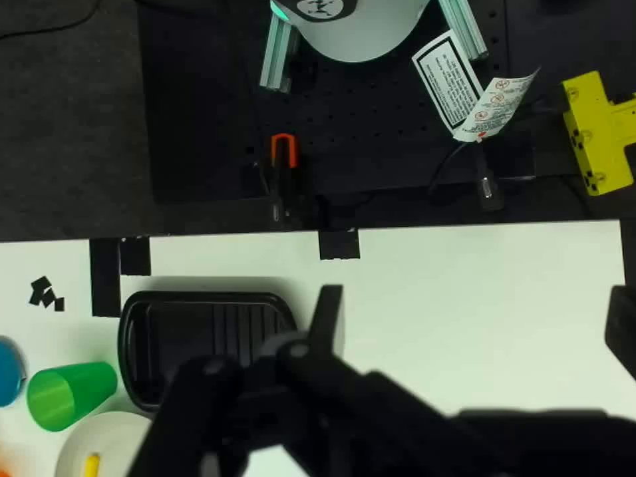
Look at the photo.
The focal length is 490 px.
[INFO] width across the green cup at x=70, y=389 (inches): 2.6
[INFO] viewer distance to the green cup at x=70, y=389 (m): 0.587
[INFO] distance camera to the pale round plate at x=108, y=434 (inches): 26.4
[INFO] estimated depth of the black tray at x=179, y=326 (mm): 627
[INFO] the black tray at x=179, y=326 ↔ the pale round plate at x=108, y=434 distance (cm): 19.9
